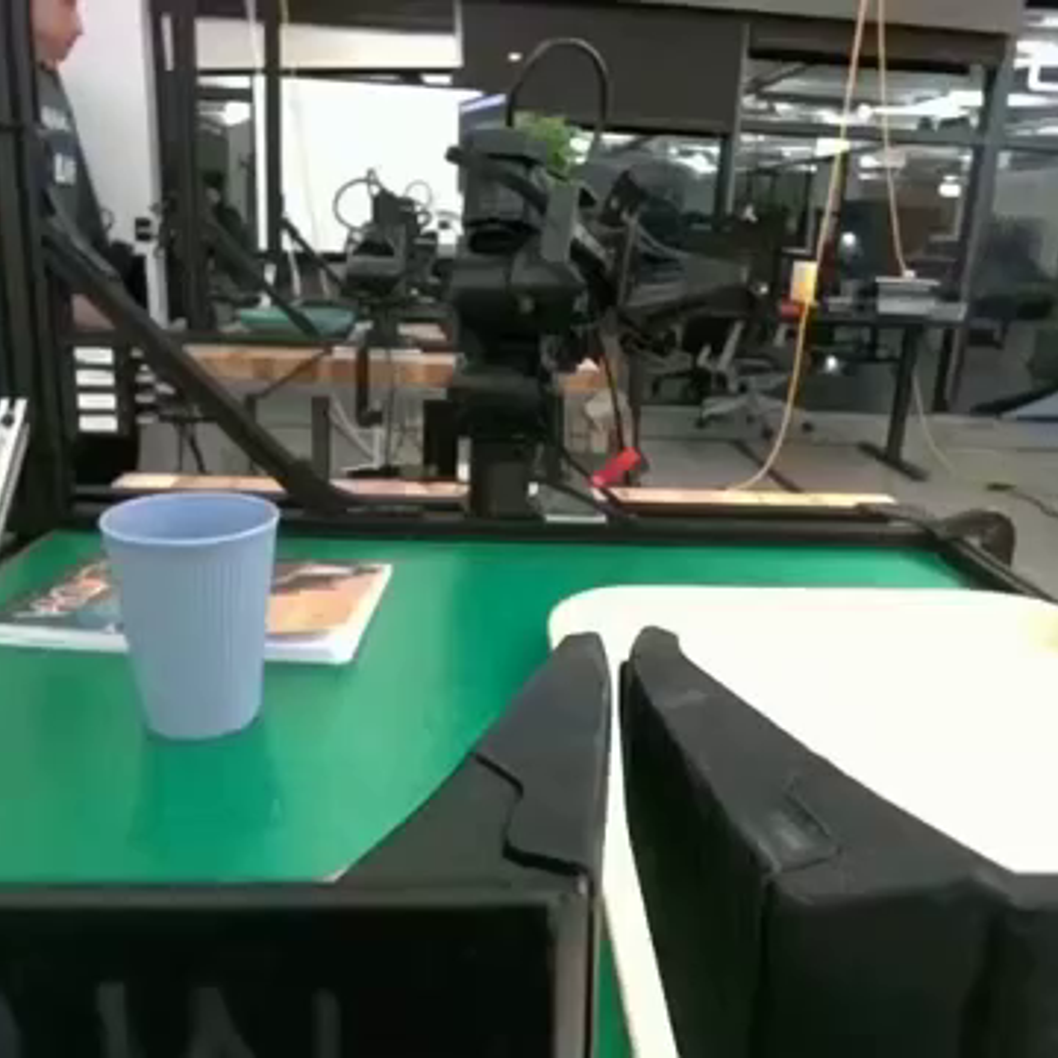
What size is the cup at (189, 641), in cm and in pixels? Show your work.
True size ≈ 12.1 cm
Endpoints: (189, 495), (189, 739)
Size in the image = 739 - 495 = 244 px
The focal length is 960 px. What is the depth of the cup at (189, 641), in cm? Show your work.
Depth = focal length · true size / size in the image = 960 · 12.1 / 244 = 47.6 cm
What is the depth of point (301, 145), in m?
4.710
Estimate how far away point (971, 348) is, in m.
4.905
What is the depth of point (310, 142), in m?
4.710
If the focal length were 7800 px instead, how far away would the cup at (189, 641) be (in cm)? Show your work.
Depth = focal length · true size / size in the image = 7800 · 12.1 / 244 = 386.8 cm
